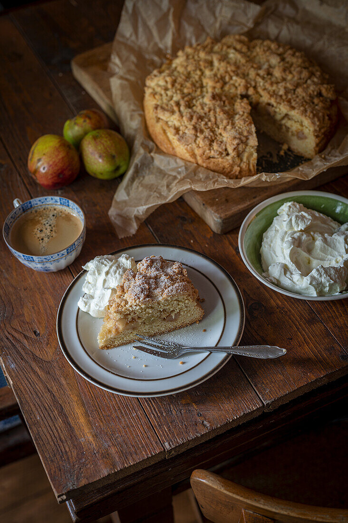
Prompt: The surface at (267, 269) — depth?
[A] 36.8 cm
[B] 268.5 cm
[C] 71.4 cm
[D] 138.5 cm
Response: [C] 71.4 cm

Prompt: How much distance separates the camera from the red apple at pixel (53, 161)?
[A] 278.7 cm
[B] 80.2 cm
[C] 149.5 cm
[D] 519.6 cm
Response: [B] 80.2 cm

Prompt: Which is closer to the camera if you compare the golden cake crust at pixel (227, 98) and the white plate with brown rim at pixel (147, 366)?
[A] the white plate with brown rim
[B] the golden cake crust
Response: [A] the white plate with brown rim

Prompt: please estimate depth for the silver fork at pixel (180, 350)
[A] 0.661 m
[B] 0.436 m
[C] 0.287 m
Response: [A] 0.661 m

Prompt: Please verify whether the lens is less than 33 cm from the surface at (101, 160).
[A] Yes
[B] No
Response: [B] No

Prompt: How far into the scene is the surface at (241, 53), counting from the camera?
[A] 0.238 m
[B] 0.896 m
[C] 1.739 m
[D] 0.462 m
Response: [B] 0.896 m

